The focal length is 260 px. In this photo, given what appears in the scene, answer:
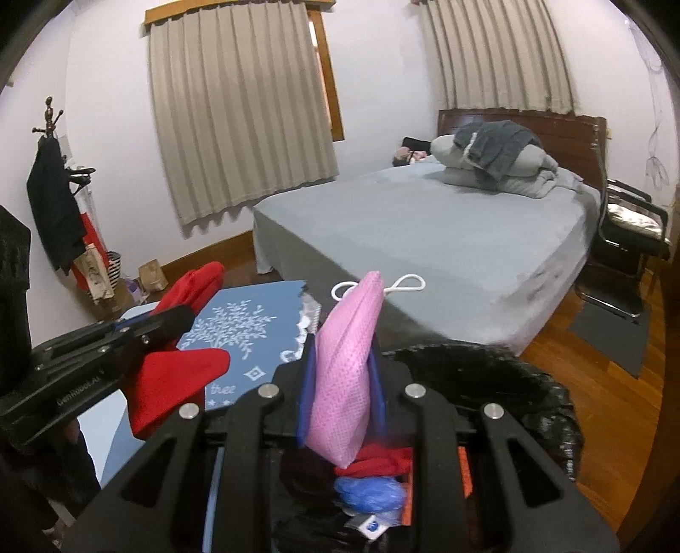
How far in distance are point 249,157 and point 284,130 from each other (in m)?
0.402

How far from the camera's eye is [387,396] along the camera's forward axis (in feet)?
0.260

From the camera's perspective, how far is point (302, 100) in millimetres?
1952

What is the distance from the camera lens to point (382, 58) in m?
2.175

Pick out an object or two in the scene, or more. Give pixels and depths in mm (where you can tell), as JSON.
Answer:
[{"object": "wooden floor", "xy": [594, 383]}, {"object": "pink face mask", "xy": [348, 361], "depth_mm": 98}]

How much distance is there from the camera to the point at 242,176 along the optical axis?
2.011 metres

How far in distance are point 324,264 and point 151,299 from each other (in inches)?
71.05

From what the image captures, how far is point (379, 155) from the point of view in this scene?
2.683 meters

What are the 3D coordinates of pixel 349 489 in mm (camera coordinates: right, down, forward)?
(9, 270, 253)

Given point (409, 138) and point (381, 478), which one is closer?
point (381, 478)

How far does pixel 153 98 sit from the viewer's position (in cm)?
130.6

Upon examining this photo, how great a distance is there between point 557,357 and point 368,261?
0.876 m

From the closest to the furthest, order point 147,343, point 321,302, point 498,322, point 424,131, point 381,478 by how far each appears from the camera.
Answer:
1. point 147,343
2. point 381,478
3. point 498,322
4. point 321,302
5. point 424,131

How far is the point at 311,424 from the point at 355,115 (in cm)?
288.3

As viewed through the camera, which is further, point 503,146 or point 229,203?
point 229,203

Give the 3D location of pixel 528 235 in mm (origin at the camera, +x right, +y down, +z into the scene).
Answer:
(617, -143, 691)

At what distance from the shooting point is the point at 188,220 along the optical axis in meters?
1.884

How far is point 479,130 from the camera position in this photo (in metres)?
1.099
